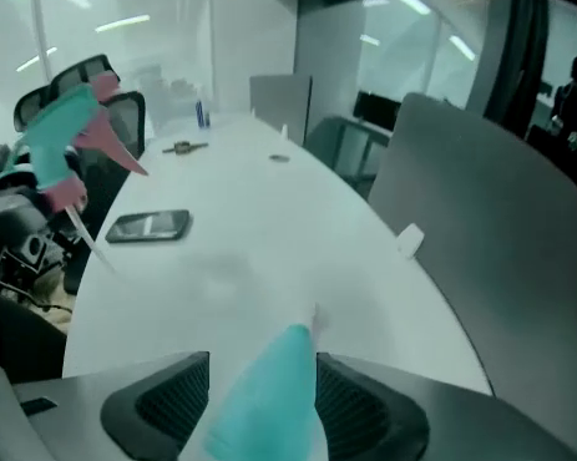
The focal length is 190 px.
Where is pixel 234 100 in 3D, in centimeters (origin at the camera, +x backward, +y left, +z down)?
(-130.2, 36.9, -100.9)

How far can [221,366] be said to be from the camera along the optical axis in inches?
6.22

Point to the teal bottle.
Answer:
(264, 426)

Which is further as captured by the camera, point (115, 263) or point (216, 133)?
point (216, 133)

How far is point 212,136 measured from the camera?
77.4cm

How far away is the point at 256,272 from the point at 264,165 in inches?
15.00

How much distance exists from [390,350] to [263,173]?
466 mm

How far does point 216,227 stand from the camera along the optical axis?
0.32 m

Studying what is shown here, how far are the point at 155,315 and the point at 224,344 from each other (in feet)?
0.34

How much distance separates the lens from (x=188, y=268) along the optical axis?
0.817 feet

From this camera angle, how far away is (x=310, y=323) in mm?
211

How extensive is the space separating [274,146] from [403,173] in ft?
1.62

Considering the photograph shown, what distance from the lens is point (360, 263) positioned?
0.29 m

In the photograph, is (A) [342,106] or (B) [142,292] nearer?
(B) [142,292]

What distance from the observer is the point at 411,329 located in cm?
21.5

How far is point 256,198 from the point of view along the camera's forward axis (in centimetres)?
40.2

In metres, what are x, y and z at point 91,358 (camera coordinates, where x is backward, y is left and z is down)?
(-0.122, 0.242, 0.150)

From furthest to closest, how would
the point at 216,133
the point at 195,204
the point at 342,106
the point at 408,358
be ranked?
the point at 342,106 → the point at 216,133 → the point at 195,204 → the point at 408,358
